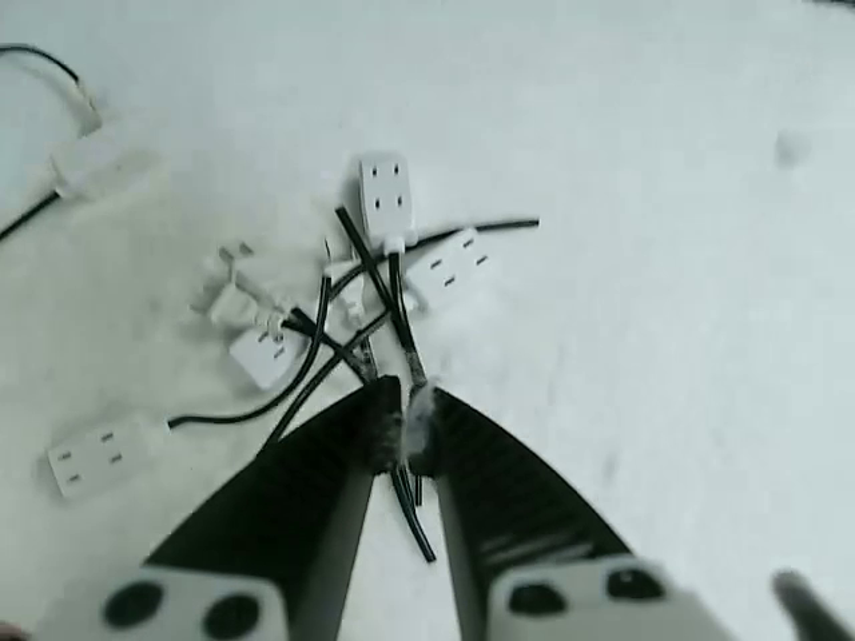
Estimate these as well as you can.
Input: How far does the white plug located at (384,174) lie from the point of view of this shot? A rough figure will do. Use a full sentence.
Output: From where the picture was taken, the white plug located at (384,174) is about 36 centimetres away.
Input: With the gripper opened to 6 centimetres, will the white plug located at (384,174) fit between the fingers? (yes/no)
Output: yes
